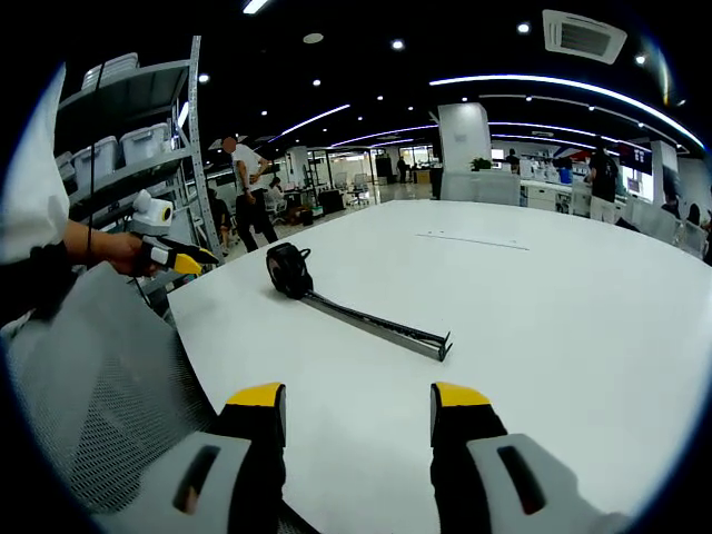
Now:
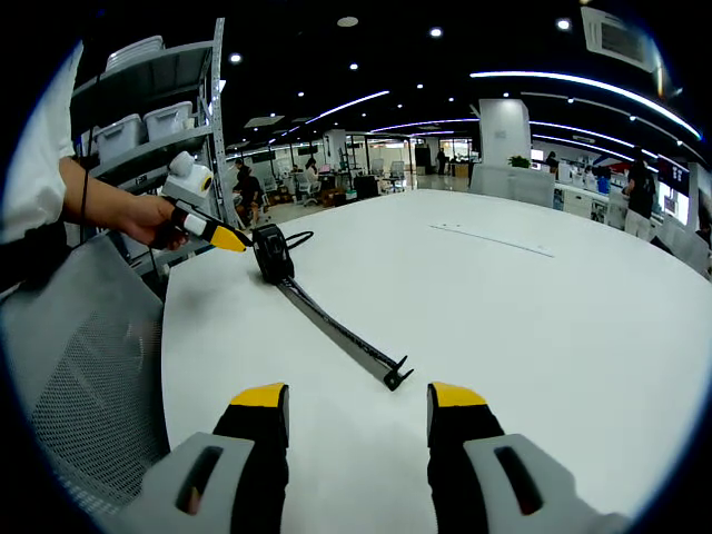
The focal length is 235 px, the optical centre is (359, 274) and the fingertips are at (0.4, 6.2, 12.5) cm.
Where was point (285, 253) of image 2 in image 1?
[304, 268]
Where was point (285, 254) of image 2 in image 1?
[304, 269]
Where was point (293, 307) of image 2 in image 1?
[324, 316]
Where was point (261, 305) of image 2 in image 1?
[287, 319]
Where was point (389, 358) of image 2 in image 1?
[435, 336]
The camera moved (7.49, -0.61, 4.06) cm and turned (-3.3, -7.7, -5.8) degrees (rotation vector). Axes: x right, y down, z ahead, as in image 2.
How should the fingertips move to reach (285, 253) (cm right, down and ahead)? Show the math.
In image 1: (304, 268)
Lens distortion: small
Corrected for the turn = (304, 268) rotated by (3.3, 7.7, 5.8) degrees = (338, 251)
Disparity in x = 338 - 285 = 53 px
Pixels from centre = 338 - 359 = -21 px
Depth = (focal length · move right - pixels from centre · move ahead) / disparity = (235 · 7.49 - (-21) · 4.06) / 53 = (1760.15 - (-85.26)) / 53 = 1845.41 / 53 = 34.8 cm
Right of the camera ≈ -11.5 cm
Down from the camera ≈ -3.3 cm
From the fingertips = (right, down, depth) - fingertips = (-11.5, -3.3, 34.8) - (0.4, 6.2, 12.5) = (-11.9, -9.5, 22.3) cm
Between the fingers? no
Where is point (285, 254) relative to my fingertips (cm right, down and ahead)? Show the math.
In image 1: (304, 269)
Lens distortion: small
Corrected for the turn = (304, 269) rotated by (3.3, 7.7, 5.8) degrees = (338, 252)
Disparity in x = 338 - 285 = 53 px
Pixels from centre = 338 - 359 = -21 px
Depth = (focal length · move right - pixels from centre · move ahead) / disparity = (235 · 7.49 - (-21) · 4.06) / 53 = (1760.15 - (-85.26)) / 53 = 1845.41 / 53 = 34.8 cm
Right of the camera ≈ -11.5 cm
Down from the camera ≈ -3.2 cm
From the fingertips = (right, down, depth) - fingertips = (-11.5, -3.2, 34.8) - (0.4, 6.2, 12.5) = (-11.9, -9.4, 22.3) cm
Between the fingers? no
